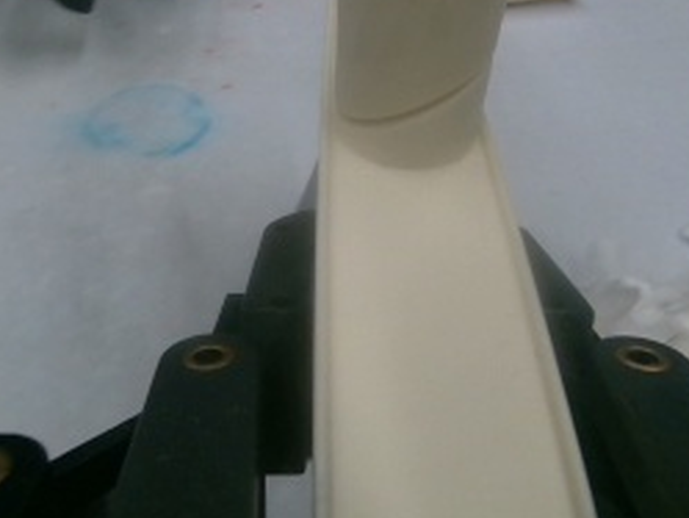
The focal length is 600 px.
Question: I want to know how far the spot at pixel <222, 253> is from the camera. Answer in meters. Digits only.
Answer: 0.193

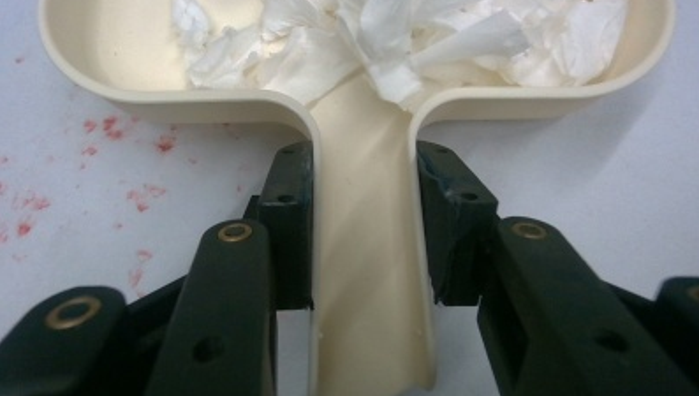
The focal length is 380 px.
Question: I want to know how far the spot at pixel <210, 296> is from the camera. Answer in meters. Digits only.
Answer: 0.056

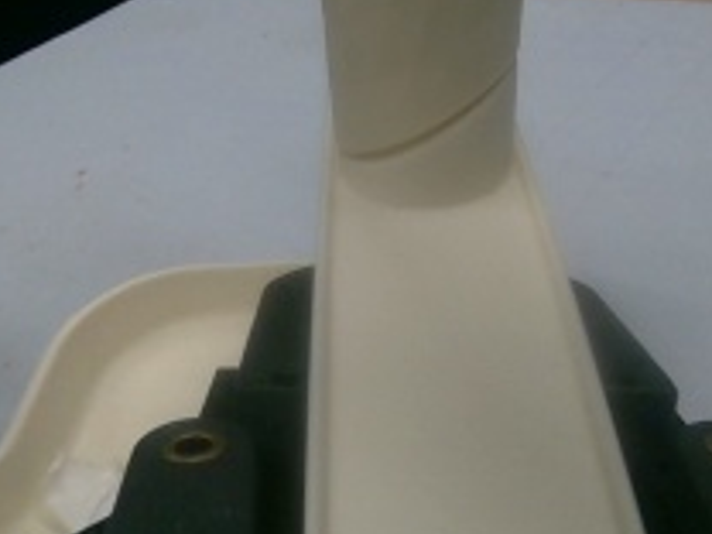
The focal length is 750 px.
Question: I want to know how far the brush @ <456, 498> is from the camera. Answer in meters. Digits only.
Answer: 0.068

